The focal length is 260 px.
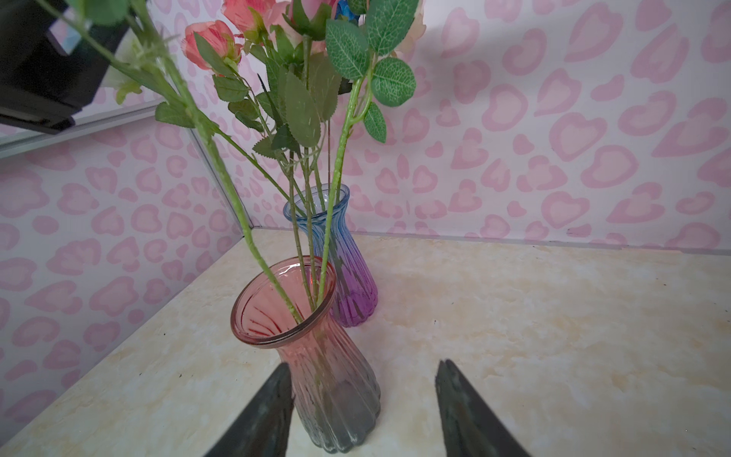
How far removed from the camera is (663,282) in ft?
1.266

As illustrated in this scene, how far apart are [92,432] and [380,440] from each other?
0.467 meters

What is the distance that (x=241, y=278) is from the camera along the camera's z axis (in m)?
0.654

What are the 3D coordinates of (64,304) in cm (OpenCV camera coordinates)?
(-64.1, 15.0, 54.6)

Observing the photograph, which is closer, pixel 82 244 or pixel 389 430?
pixel 389 430

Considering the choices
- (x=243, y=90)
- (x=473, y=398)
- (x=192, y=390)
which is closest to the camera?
(x=473, y=398)

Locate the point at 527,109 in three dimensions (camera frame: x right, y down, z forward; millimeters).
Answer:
(279, -190, 432)

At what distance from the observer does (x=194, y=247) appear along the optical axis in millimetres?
780

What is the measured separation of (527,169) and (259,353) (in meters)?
0.583

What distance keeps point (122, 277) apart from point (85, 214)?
156 millimetres

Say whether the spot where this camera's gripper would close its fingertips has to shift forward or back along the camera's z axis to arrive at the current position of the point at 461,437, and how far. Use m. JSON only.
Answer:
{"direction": "back", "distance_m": 0.021}

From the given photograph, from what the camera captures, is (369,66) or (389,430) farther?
(389,430)

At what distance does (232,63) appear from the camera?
0.365m

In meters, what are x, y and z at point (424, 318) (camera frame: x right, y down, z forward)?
(0.104, 0.140, 0.433)

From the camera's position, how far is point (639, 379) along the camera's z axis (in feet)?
0.979

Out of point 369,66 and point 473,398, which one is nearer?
point 473,398

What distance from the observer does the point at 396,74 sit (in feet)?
0.613

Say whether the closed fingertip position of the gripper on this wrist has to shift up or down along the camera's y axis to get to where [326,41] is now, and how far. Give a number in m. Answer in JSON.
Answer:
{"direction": "up", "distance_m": 0.184}

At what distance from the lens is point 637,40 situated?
34.5 cm

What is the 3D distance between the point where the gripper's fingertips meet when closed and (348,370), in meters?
0.204

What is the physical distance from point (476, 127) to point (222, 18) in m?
0.589

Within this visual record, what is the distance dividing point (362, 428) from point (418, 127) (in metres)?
0.480

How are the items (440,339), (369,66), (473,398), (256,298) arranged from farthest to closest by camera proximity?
1. (440,339)
2. (256,298)
3. (369,66)
4. (473,398)

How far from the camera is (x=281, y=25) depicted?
0.845 ft

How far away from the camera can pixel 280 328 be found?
26.4cm

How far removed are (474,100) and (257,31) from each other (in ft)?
1.186

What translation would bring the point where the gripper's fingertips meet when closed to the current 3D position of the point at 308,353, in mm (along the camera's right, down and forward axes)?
(-50, 57, 142)
